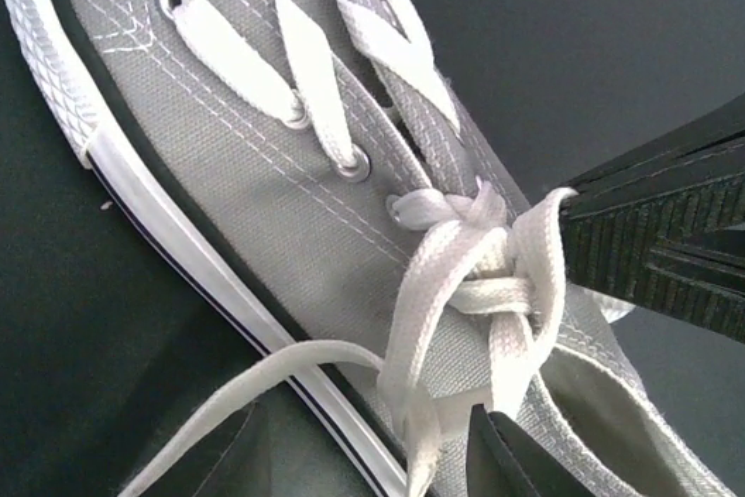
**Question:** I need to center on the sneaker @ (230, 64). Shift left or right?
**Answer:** Left

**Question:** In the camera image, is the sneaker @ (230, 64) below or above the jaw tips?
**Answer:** Above

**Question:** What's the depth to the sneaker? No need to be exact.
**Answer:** 12 centimeters

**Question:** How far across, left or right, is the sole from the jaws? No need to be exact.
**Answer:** Left by 7 centimeters

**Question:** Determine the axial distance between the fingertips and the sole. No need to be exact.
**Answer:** 5 centimeters

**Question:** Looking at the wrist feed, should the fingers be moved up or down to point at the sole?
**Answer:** Up

